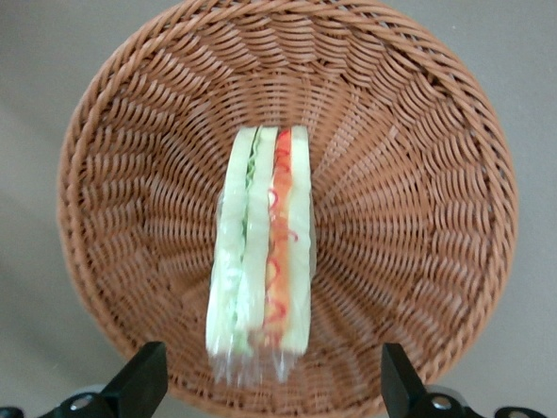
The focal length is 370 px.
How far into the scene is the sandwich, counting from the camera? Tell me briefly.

Looking through the camera, the sandwich is about 0.189 metres away.

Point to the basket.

(424, 189)

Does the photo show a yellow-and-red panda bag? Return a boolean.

False

